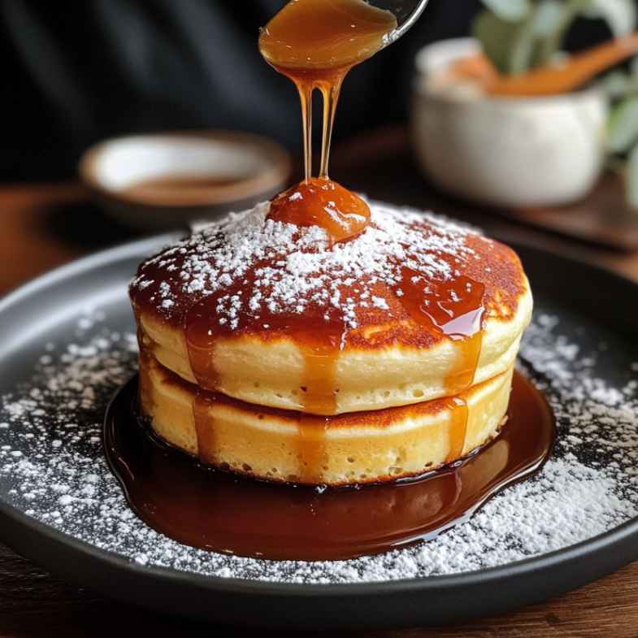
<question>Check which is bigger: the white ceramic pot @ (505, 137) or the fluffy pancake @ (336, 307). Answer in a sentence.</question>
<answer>Setting the white ceramic pot @ (505, 137) against the fluffy pancake @ (336, 307), the bigger one is the fluffy pancake.</answer>
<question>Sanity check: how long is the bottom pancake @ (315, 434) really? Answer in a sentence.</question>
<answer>End to end, the bottom pancake @ (315, 434) spans about 0.098 meters.</answer>
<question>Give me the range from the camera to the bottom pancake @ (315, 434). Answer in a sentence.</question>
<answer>The bottom pancake @ (315, 434) lies at roughly 0.379 meters from the camera.</answer>
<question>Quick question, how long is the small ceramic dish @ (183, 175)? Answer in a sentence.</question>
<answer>The length of the small ceramic dish @ (183, 175) is about 0.095 meters.</answer>
